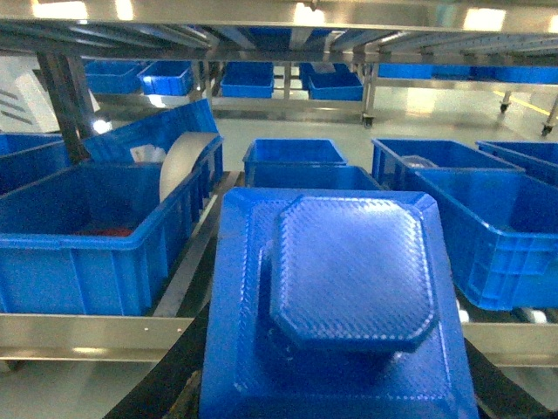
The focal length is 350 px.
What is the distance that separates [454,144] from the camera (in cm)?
140.9

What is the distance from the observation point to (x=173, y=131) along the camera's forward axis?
39.28 inches

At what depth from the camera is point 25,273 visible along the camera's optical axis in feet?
1.851

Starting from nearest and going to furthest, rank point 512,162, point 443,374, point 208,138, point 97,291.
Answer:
point 443,374, point 97,291, point 208,138, point 512,162

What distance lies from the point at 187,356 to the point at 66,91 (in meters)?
1.295

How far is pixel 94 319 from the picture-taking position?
59.3cm

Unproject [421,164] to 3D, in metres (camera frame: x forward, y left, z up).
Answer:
(1.217, -0.464, 0.185)

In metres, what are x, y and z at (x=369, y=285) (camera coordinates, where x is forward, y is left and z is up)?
(0.062, -0.014, -0.012)

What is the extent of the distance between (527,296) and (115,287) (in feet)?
2.419

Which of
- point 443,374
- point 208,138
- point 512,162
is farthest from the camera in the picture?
point 512,162

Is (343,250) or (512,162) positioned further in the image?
(512,162)

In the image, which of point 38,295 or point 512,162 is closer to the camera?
point 38,295

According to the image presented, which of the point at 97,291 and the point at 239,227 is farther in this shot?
the point at 97,291

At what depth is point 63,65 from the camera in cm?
105.0

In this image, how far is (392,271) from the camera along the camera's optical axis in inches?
2.50

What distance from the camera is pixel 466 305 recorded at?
71.7 cm

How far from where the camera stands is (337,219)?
6.5cm

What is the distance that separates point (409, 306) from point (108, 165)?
1.041 metres

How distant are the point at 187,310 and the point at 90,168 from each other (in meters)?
0.546

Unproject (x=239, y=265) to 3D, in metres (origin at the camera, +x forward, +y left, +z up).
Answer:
(0.065, 0.009, -0.009)

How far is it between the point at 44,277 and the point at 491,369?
66.4 centimetres

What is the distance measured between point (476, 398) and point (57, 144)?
143.5cm

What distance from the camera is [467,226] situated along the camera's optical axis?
0.704m
